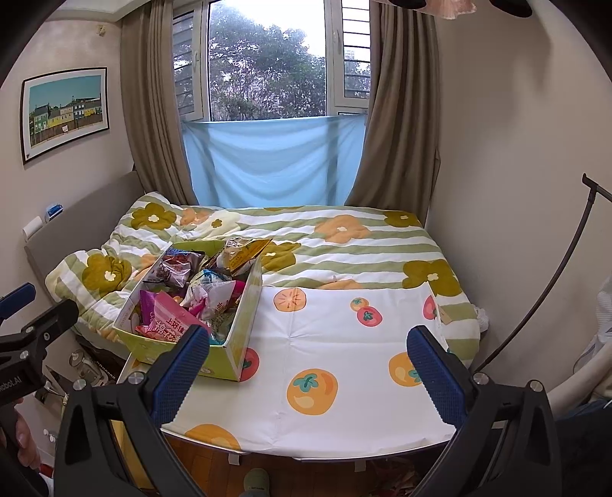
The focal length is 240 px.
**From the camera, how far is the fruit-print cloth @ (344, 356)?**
Approximately 411 mm.

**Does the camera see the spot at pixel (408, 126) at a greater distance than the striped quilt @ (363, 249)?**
yep

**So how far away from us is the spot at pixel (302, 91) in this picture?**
It's roughly 1303 mm from the lens.

